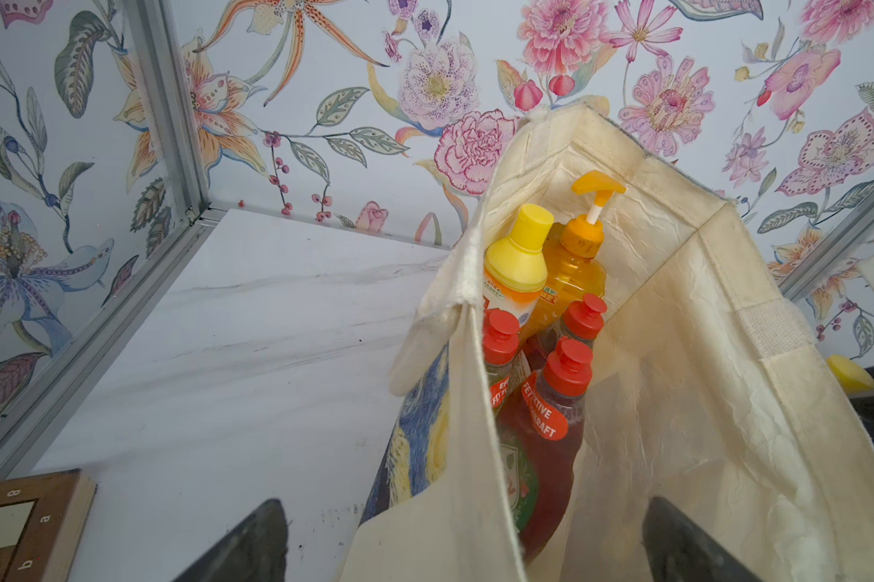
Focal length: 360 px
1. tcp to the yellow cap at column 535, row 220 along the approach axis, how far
20.5cm
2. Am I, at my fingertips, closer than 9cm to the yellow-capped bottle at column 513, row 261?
no
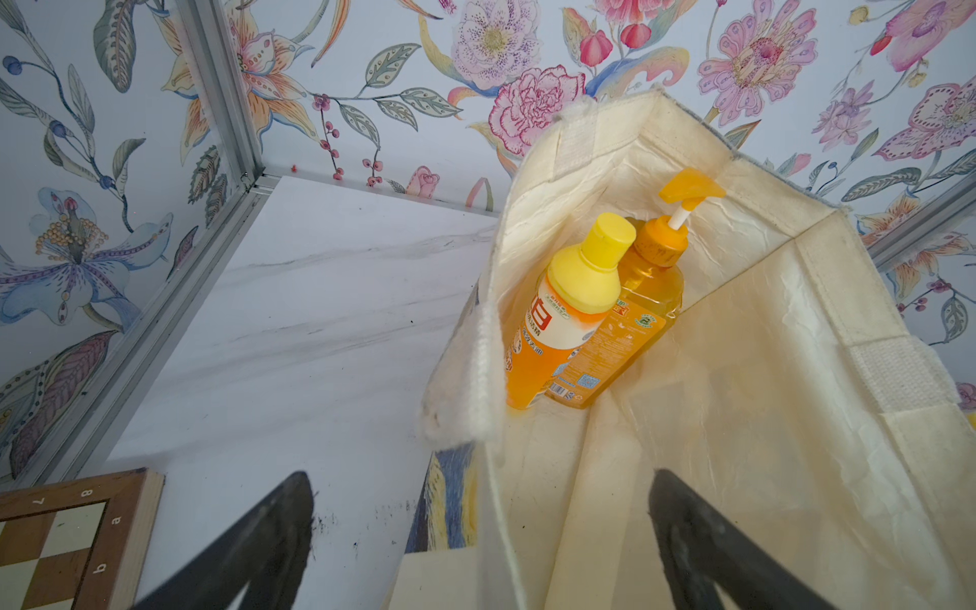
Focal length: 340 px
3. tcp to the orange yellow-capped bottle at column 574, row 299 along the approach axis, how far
14.6cm
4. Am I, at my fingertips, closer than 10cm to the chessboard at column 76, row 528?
no
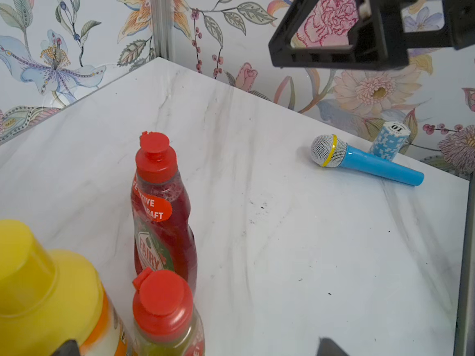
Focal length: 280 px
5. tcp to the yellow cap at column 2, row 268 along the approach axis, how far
1.4cm
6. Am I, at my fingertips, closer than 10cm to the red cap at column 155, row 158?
no
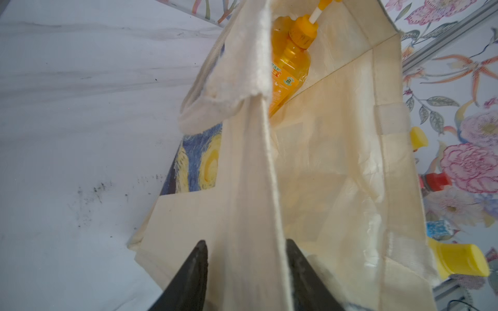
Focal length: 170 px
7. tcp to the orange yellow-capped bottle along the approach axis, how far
20.1cm
